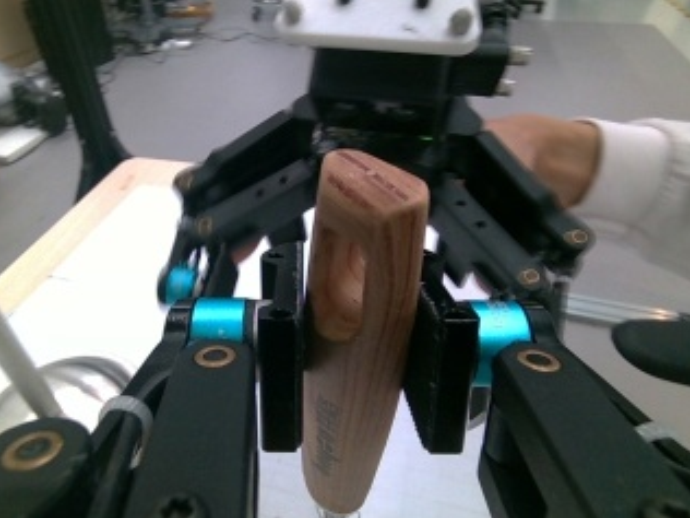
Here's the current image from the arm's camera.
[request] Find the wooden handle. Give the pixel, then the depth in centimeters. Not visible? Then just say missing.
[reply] <361, 326>, 9.0 centimetres
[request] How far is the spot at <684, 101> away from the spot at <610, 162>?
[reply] distance from the spot at <684, 101> to the spot at <610, 162> is roughly 272.9 centimetres
